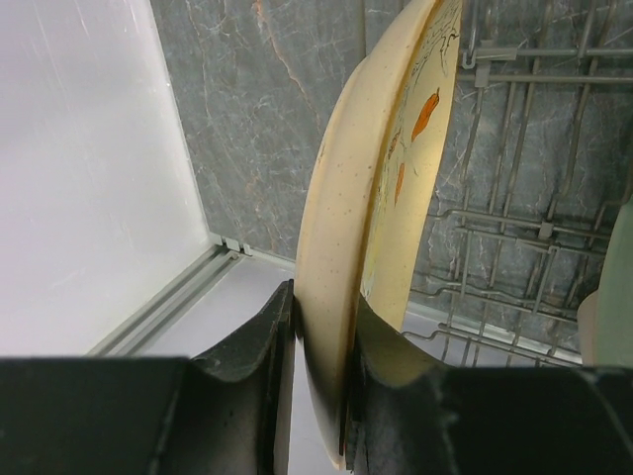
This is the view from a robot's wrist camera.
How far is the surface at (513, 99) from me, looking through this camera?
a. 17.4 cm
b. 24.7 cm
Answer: b.
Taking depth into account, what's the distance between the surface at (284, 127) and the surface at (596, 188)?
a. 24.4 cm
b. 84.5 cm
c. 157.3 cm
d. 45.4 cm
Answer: a.
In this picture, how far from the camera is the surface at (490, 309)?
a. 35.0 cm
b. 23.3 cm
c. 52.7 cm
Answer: a.
